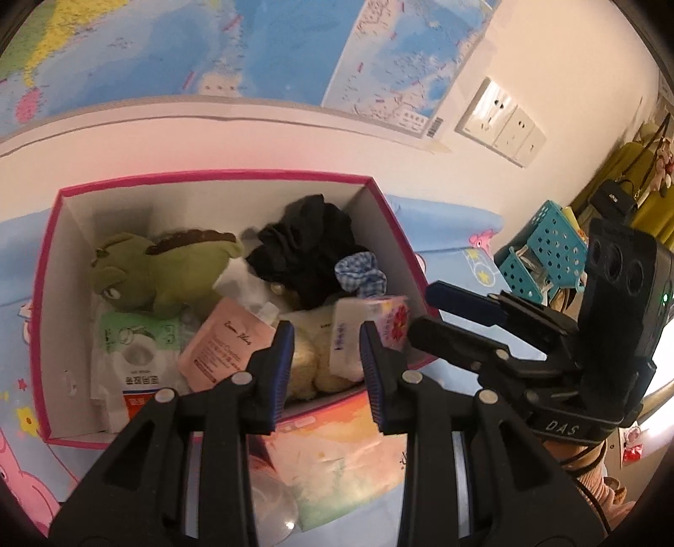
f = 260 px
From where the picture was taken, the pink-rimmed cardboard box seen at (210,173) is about 172 mm away.
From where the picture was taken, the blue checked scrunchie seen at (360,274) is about 211 mm away.
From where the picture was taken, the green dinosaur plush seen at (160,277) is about 161 mm away.
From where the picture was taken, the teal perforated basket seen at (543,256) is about 597 mm away.
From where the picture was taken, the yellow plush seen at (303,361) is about 171 mm away.
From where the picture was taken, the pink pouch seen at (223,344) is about 165 mm away.
